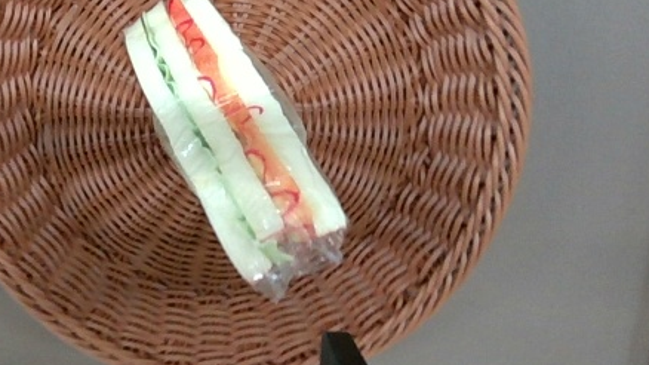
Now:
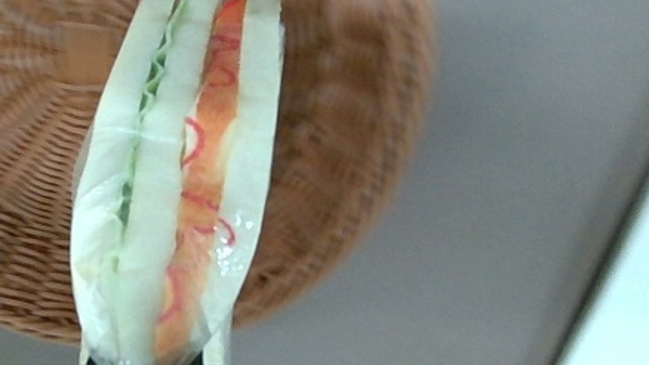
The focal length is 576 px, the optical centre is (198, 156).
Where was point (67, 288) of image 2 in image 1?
[219, 337]
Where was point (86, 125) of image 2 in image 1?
hidden
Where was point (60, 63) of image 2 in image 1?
hidden
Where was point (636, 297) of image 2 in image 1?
out of view
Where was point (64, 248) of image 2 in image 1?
[206, 303]
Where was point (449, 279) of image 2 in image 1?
[554, 273]
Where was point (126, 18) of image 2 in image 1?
hidden
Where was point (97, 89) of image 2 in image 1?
hidden
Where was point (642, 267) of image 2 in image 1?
out of view
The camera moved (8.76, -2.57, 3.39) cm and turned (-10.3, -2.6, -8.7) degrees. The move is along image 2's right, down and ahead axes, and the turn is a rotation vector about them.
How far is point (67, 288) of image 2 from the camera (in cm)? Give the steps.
Match in image 1: (219, 337)
Lens distortion: small
With the camera's turn undone = (219, 337) rotated by (10.3, 2.6, 8.7) degrees = (225, 232)
Disparity in x = 225 - 67 = 158 px
Pixels from centre = 225 - 198 = 27 px
Depth = (focal length * move right - pixels from centre * move ahead) / disparity = (576 * 8.76 - 27 * 3.39) / 158 = (5045.76 - 91.53) / 158 = 4954.23 / 158 = 31.4 cm
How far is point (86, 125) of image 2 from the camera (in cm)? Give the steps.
Match in image 1: hidden, so can't triangulate
Estimated depth ≈ 30.0 cm
